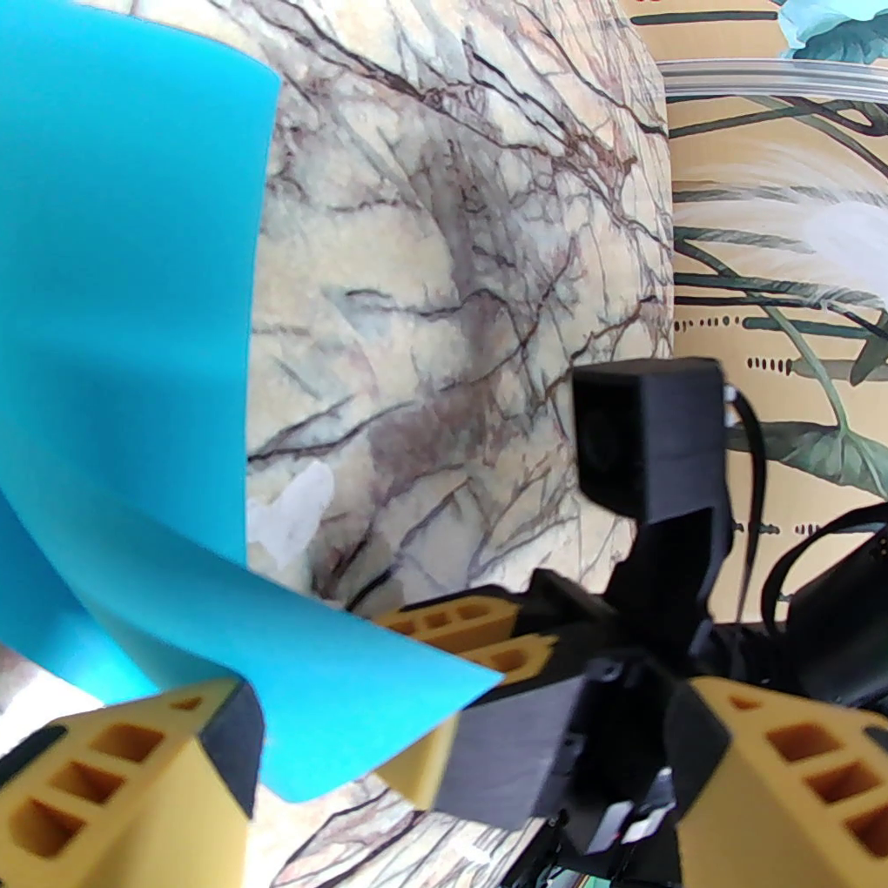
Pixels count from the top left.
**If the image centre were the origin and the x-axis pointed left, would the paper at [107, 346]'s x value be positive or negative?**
positive

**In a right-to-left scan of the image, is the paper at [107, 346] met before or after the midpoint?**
after

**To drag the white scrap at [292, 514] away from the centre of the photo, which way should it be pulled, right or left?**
left

